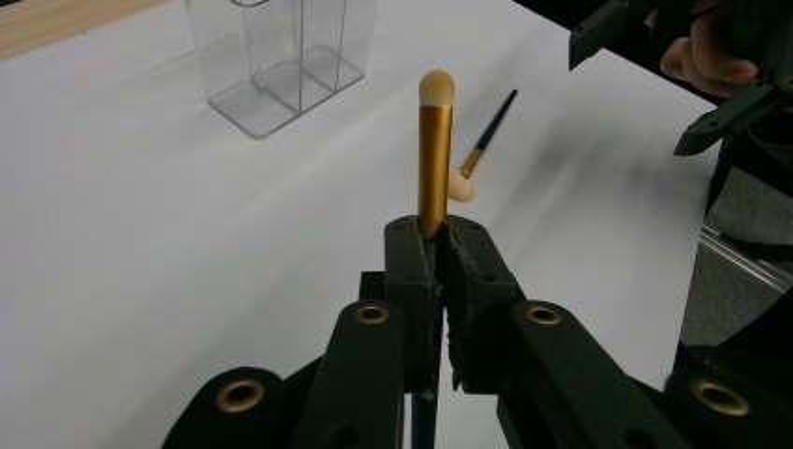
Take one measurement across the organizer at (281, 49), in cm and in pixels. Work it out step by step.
True size ≈ 13.1 cm
Edges: (201, 69), (363, 69)
Size in pixels = 363 - 201 = 162 px
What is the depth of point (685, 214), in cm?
35.3
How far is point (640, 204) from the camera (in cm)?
34.8
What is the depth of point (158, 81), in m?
0.312
